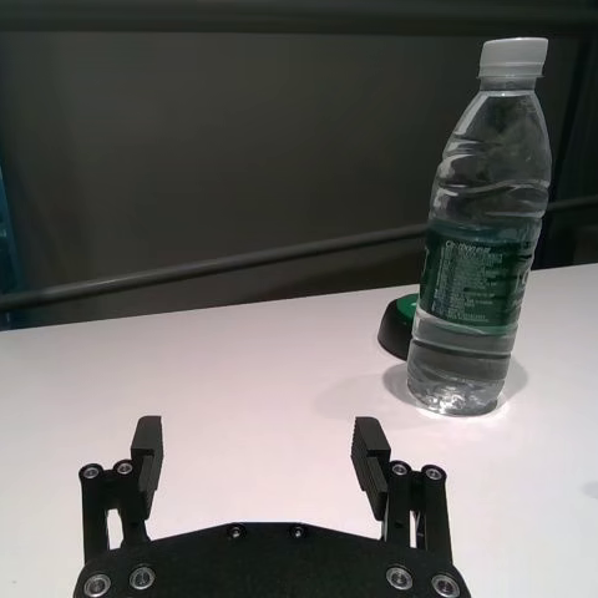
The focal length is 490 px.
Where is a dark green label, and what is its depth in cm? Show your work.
Location: (474, 279)
Endpoints: (477, 325), (478, 241)
Size in the image = sqrt((478 - 477)^2 + (325 - 241)^2) = 84 px
Real size ≈ 4.9 cm
Distance = focal length * real size / size in the image = 490 * 4.9 / 84 = 28.6 cm
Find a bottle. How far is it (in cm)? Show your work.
Location: (492, 173)
Endpoints: (457, 414), (512, 39)
Size in the image = sqrt((512 - 457)^2 + (414 - 39)^2) = 379 px
Real size ≈ 21.6 cm
Distance = focal length * real size / size in the image = 490 * 21.6 / 379 = 27.9 cm
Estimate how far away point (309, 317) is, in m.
0.464
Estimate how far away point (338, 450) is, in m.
0.291
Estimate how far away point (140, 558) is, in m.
0.095
